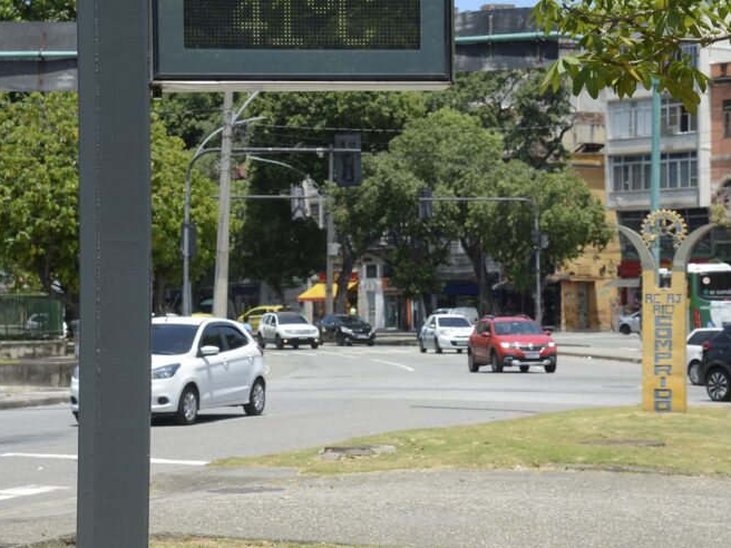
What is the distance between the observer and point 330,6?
20.8 ft

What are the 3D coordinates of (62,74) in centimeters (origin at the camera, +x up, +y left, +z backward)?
(269, 407, -1955)

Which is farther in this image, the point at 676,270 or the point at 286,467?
the point at 676,270

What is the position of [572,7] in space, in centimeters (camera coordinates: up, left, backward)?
(164, -127, -898)

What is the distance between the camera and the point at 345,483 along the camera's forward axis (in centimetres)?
1287

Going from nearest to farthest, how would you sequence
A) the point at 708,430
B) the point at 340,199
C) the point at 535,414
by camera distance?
the point at 708,430 → the point at 535,414 → the point at 340,199

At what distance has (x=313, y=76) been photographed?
20.9 ft

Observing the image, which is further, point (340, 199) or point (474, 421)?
point (340, 199)

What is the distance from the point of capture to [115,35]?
5.97 meters

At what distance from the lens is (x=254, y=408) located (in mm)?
24480

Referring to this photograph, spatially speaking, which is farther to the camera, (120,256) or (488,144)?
(488,144)

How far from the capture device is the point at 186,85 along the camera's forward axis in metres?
6.49

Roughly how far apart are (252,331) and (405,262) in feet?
31.4

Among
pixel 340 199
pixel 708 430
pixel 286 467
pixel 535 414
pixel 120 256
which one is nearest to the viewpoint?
pixel 120 256

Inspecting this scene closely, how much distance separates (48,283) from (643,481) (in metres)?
34.7

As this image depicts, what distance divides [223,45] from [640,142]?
247 feet

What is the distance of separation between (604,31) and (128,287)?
451 cm

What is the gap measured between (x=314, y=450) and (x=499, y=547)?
703 centimetres

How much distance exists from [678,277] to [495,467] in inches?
305

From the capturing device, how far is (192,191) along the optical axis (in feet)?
179

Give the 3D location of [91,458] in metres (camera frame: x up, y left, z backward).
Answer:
(-0.77, 1.14, -6.05)

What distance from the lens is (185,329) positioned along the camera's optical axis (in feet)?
75.9

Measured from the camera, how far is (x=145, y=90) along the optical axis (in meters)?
5.99
